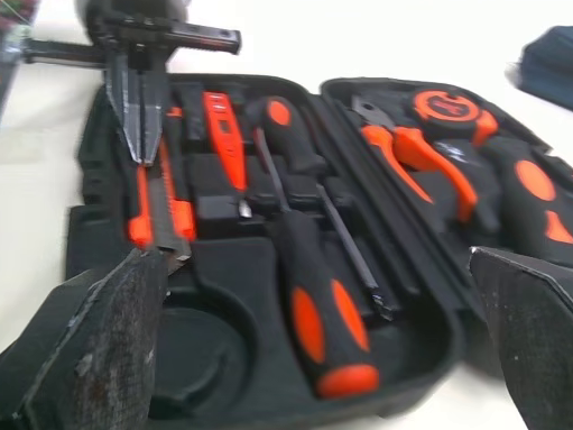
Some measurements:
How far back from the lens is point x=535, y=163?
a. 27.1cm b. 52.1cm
a.
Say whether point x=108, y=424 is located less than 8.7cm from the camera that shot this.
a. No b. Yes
b.
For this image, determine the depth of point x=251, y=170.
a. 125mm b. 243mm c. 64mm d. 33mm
b.
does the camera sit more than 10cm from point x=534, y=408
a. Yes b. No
b.
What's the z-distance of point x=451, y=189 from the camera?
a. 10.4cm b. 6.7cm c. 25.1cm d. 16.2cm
c.
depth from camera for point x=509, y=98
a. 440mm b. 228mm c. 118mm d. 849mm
a.
